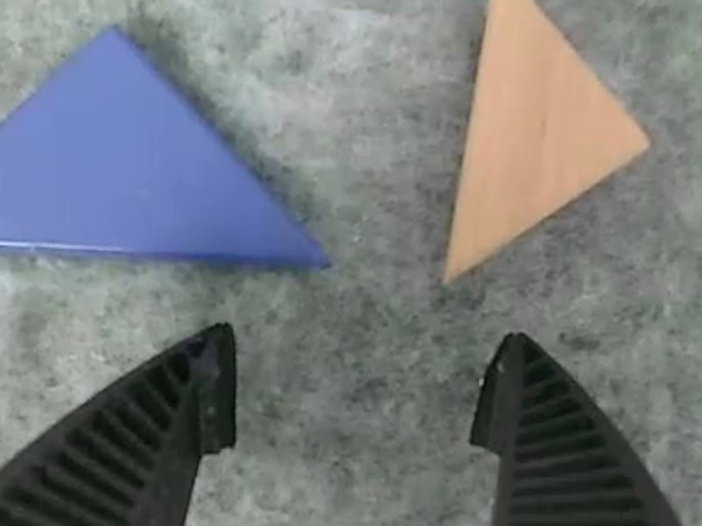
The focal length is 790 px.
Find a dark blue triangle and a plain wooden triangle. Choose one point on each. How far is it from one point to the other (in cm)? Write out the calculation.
Dark blue triangle: at (102, 165), depth ≈ 11.6 cm
Plain wooden triangle: at (534, 130), depth ≈ 11.5 cm
Gap in the image plane ≈ 6.3 cm
Depth gap = 11.6 - 11.5 = 0.1 cm
Total distance = sqrt(gap in the image plane^2 + depth gap^2) = sqrt(6.3^2 + 0.1^2) = 6.3 cm
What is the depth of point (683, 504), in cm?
12.9
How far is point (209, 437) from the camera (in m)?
0.112
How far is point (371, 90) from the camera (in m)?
0.122
